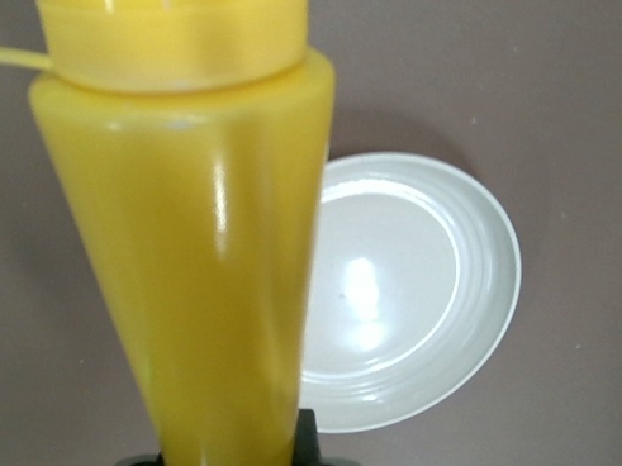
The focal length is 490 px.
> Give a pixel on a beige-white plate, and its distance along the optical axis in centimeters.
<418, 296>, 33 centimetres
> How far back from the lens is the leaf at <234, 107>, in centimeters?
I can't see the leaf here.
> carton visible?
No
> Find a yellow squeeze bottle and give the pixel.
<191, 271>
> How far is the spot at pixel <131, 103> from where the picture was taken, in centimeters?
Around 7 centimetres
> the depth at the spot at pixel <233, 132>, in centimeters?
Around 7 centimetres
